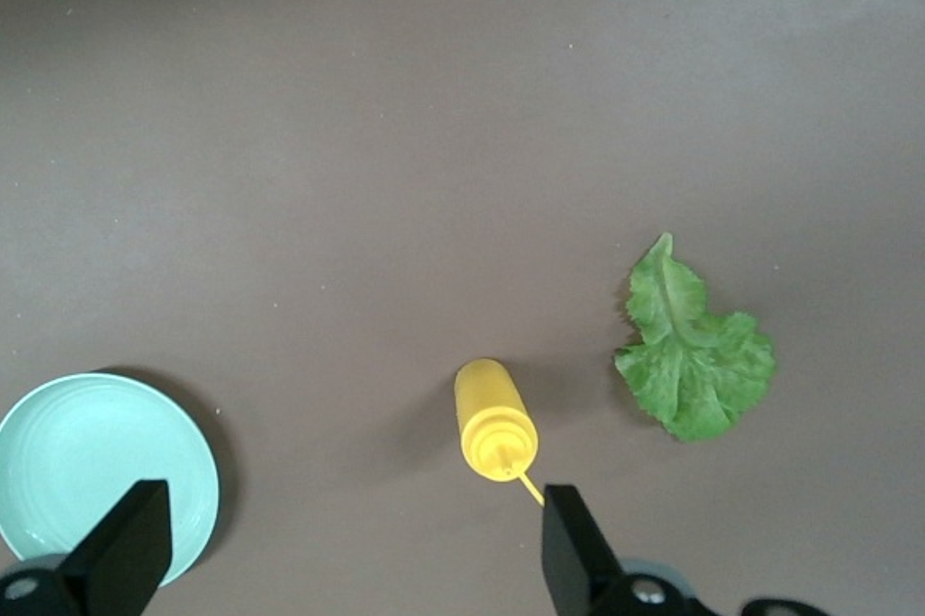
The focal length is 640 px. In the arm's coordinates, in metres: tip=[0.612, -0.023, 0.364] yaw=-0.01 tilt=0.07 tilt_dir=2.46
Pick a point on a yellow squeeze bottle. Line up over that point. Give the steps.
Yellow squeeze bottle: pixel (501, 438)
Spot straight below the gripper: (410, 307)
Gap right in the picture: about 0.059 m
Gap up in the picture: about -0.060 m
Picture right, in the arm's axes = (cos(yaw), sin(yaw)) = (cos(-0.01), sin(-0.01)) = (1.000, -0.010)
Picture up, in the arm's axes = (-sin(yaw), cos(yaw)) = (0.010, 1.000)
Move = gap right * picture right + gap up * picture up = 0.059 * (1.000, -0.010) + (-0.060) * (0.010, 1.000) = (0.058, -0.061) m
Target = tip + move = (0.612, -0.023) + (0.058, -0.061) = (0.670, -0.084) m
Length of the move = sqrt(0.058^2 + (-0.061)^2) = 0.084 m
Lined up to begin with (within 0.02 m)? 0.084 >= 0.02, so no
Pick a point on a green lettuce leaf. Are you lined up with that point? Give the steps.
Green lettuce leaf: pixel (701, 367)
Spot straight below the gripper: (410, 307)
Gap right in the picture: about 0.237 m
Gap up in the picture: about -0.051 m
Picture right, in the arm's axes = (cos(yaw), sin(yaw)) = (cos(-0.01), sin(-0.01)) = (1.000, -0.010)
Picture up, in the arm's axes = (-sin(yaw), cos(yaw)) = (0.010, 1.000)
Move = gap right * picture right + gap up * picture up = 0.237 * (1.000, -0.010) + (-0.051) * (0.010, 1.000) = (0.236, -0.053) m
Target = tip + move = (0.612, -0.023) + (0.236, -0.053) = (0.848, -0.076) m
Length of the move = sqrt(0.236^2 + (-0.053)^2) = 0.242 m
Lined up (within 0.02 m)? 0.242 >= 0.02, so no
